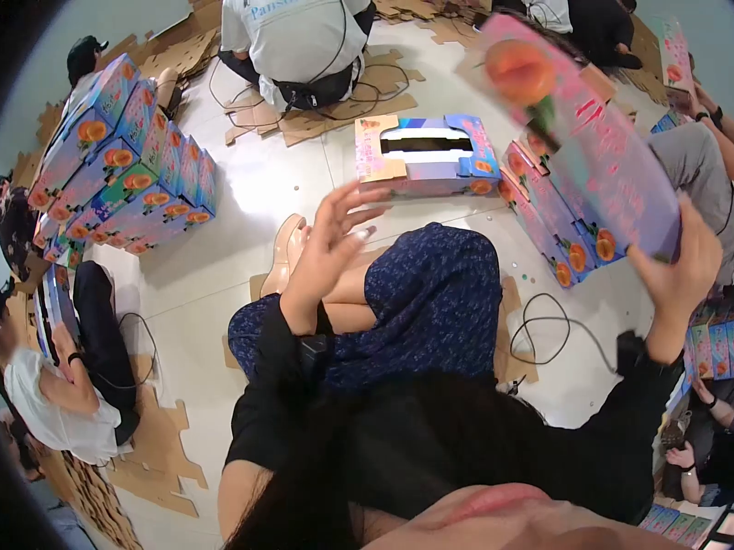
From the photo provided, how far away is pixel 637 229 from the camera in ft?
0.611

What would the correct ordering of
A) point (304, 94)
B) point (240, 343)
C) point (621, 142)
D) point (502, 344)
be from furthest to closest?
point (304, 94) > point (502, 344) > point (240, 343) > point (621, 142)

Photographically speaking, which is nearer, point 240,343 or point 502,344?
point 240,343

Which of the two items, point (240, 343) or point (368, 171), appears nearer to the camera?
point (240, 343)

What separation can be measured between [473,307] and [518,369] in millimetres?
317

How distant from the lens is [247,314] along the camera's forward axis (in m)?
0.540

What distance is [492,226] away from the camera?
2.468ft

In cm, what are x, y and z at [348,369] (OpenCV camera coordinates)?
(-4.0, 19.3, 55.3)

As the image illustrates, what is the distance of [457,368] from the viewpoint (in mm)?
489

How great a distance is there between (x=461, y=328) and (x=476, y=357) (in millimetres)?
69

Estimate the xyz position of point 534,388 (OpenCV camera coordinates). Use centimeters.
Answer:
(44.1, 31.1, 61.3)

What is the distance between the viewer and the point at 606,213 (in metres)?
0.208

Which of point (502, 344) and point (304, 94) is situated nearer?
point (502, 344)

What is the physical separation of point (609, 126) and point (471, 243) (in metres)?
0.368

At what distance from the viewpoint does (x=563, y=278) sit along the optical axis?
2.163ft

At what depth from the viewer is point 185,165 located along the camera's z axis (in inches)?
26.17

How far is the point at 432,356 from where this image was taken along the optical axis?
50.3 centimetres

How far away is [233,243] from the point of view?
0.789 meters

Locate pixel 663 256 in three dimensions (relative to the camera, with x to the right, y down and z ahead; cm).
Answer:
(31.7, -1.9, 17.3)

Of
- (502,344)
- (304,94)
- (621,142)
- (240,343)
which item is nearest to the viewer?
(621,142)

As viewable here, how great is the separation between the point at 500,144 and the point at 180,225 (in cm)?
111.7

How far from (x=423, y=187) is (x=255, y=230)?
20.27 inches

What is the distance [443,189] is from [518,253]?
29.1 centimetres
